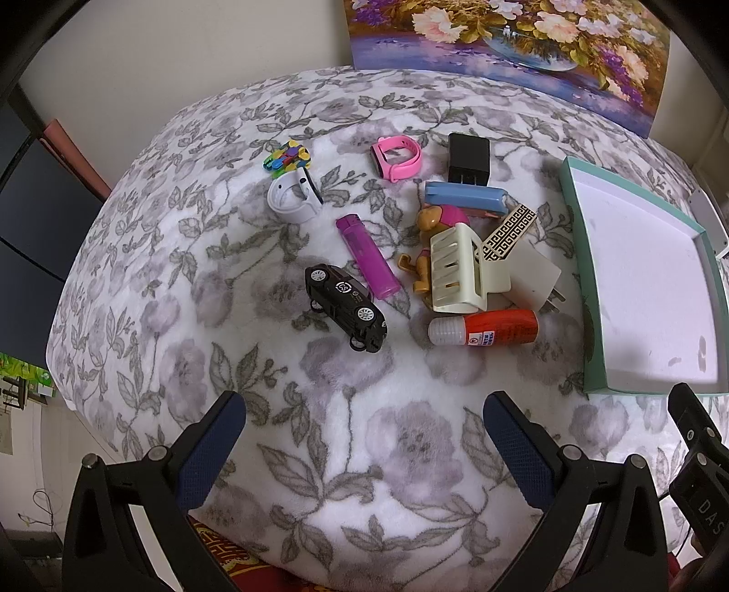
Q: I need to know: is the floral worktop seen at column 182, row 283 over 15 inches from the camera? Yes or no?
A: No.
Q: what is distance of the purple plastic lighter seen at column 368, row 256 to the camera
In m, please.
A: I'd say 0.213 meters.
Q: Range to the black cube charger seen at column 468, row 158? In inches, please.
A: 8.5 inches from the camera.
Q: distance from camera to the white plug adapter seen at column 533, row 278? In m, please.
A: Looks like 0.170 meters.
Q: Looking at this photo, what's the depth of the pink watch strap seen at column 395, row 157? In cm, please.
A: It's about 26.1 centimeters away.
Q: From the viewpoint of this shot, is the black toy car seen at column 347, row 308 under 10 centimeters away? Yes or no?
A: No.
